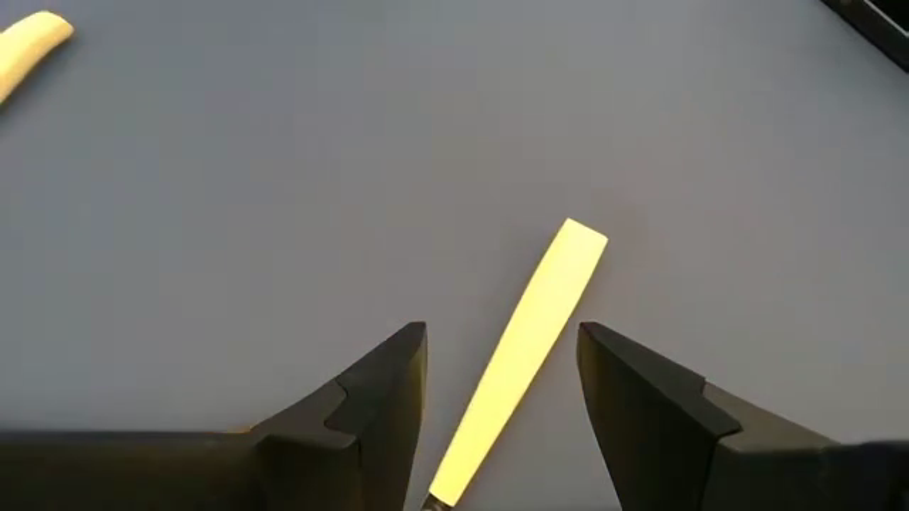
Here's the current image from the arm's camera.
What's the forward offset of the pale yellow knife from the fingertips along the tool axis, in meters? 0.049 metres
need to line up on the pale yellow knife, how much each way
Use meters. right 0.010 metres / down 0.036 metres
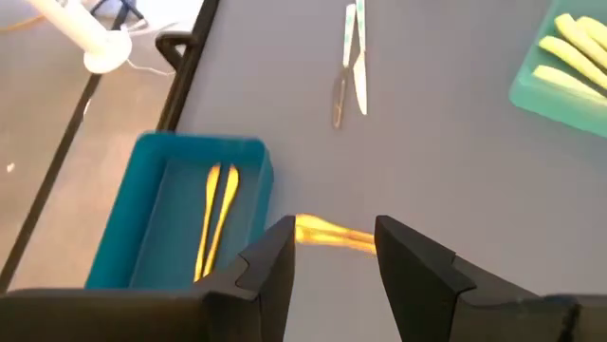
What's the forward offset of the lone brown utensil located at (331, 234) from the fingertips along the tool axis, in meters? 0.246 metres
